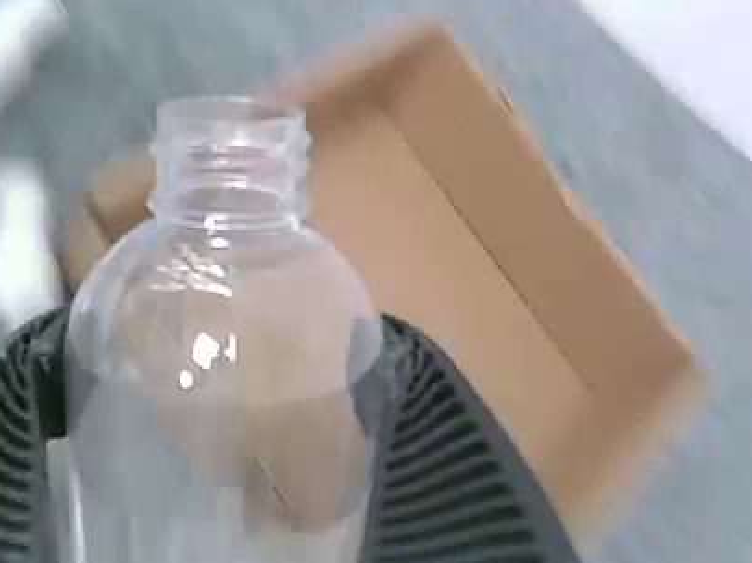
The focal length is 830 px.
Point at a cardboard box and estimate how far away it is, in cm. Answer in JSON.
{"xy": [434, 189], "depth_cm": 34.0}
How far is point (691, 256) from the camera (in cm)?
39.3
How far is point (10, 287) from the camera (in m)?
0.245
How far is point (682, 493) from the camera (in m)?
0.328
